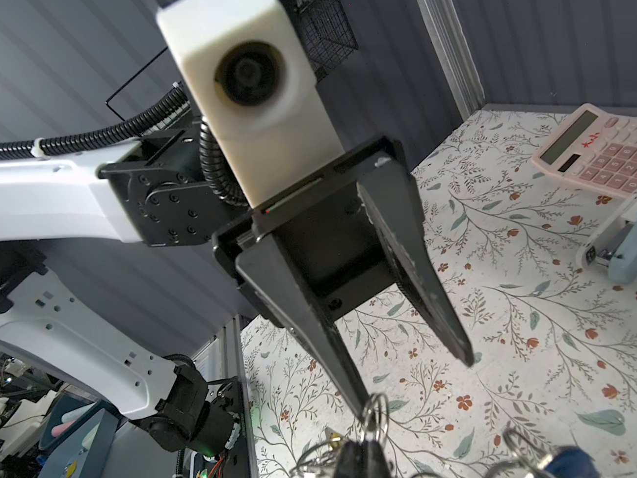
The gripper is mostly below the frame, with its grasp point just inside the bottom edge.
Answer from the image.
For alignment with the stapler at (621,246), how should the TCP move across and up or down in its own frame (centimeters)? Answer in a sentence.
In the gripper's frame, pointing the fingers straight at the stapler at (621,246) calls for a shift of 26.3 cm right and 4.1 cm down.
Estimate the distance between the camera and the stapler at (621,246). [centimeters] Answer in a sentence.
From the lens, the stapler at (621,246) is about 33.1 cm away.
